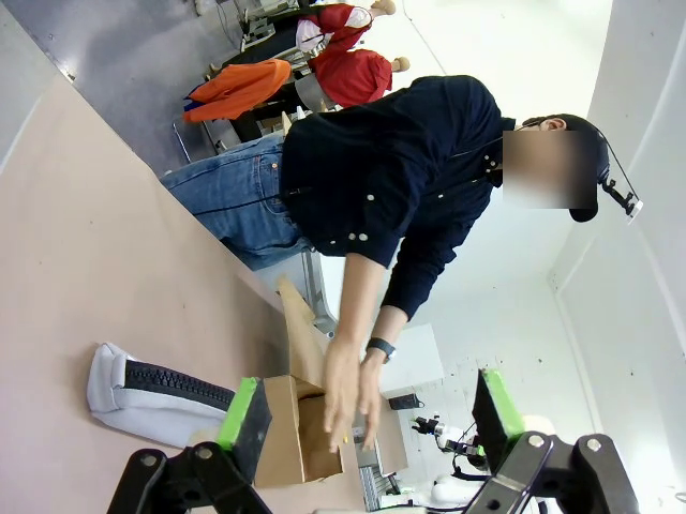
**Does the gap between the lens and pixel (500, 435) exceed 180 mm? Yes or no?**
No

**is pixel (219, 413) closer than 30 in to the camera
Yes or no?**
Yes

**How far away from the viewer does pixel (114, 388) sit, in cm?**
28.6 cm

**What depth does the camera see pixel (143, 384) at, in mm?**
301 mm

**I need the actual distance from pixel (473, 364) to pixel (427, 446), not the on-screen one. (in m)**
0.844 m

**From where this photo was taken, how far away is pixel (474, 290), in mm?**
3504 mm

